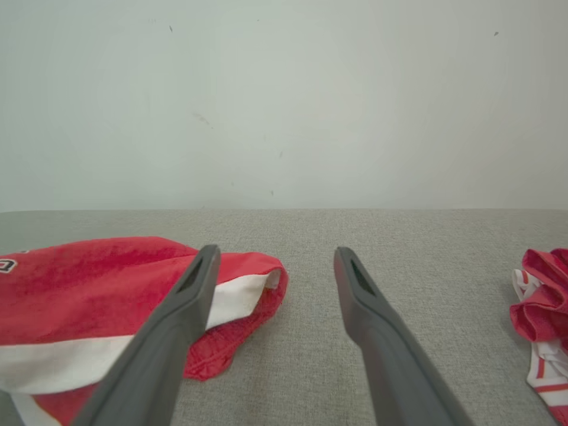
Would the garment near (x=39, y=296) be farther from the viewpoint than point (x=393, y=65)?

Nope

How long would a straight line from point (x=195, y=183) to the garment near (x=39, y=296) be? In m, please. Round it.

0.53

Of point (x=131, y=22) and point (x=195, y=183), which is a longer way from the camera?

point (x=195, y=183)

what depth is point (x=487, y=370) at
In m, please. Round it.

0.18

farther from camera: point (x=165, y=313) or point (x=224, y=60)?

point (x=224, y=60)

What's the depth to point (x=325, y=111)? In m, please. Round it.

0.56

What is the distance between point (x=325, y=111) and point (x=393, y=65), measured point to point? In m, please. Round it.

0.14

